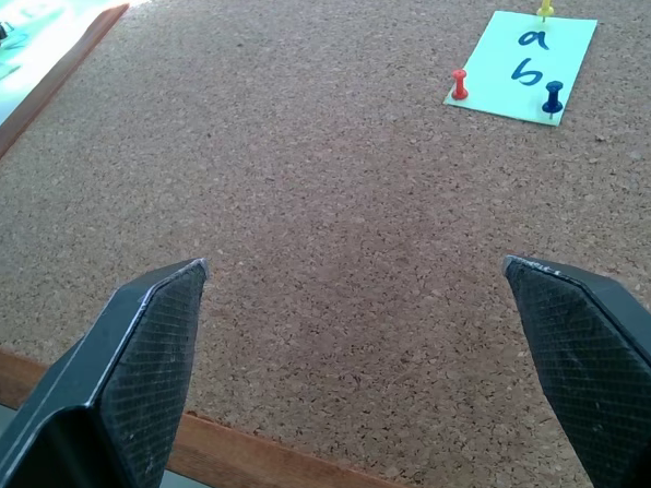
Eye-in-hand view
Quick check: how far is the point at x=468, y=406 from the point at x=332, y=165?
[a] 5 inches
[b] 2 inches
a
hey which is further back, the point at x=57, y=217 or the point at x=512, y=392
[a] the point at x=512, y=392
[b] the point at x=57, y=217
b
the point at x=468, y=406 vs the point at x=332, y=165, which is further away
[a] the point at x=332, y=165
[b] the point at x=468, y=406
a
Between the point at x=560, y=401 and the point at x=182, y=168, which is nearer the lens?
[a] the point at x=182, y=168
[b] the point at x=560, y=401
b
What is the true 3D distance from the point at x=512, y=392 to the point at x=478, y=100?
[a] 5 inches
[b] 8 inches
a
How far is the point at x=478, y=100 from where the picture was taken?
[a] 8 inches
[b] 3 inches
[c] 5 inches
a
Could you tell me how far apart the point at x=57, y=217 and the point at x=560, y=401 really are?
[a] 9 inches
[b] 19 inches
a
